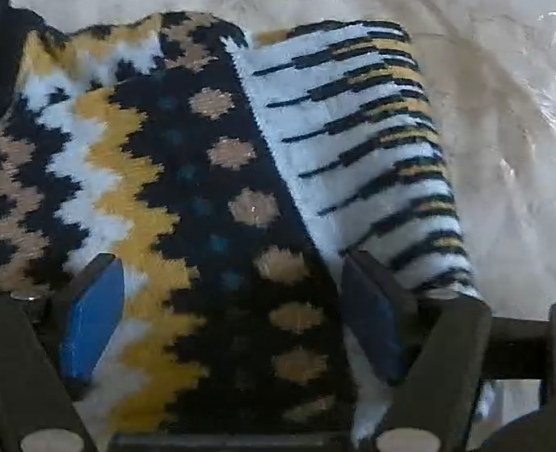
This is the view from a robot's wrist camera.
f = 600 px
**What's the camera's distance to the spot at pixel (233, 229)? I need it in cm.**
approximately 16.0 cm

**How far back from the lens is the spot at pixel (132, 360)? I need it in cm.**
approximately 14.4 cm

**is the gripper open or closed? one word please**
open

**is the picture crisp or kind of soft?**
kind of soft and grainy

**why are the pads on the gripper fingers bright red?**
they're not red, they're blue

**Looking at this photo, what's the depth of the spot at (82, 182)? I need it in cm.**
approximately 17.5 cm

